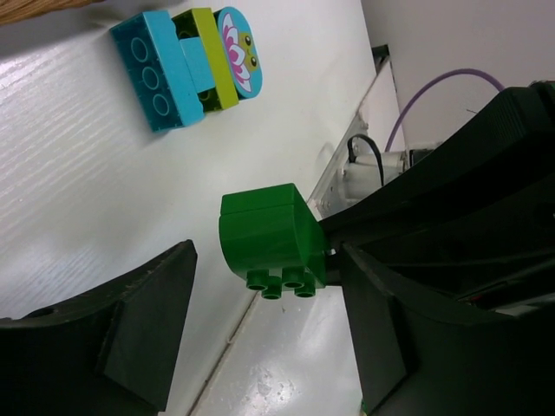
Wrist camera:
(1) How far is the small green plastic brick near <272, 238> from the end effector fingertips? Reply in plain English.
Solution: That's about 2.3 cm.
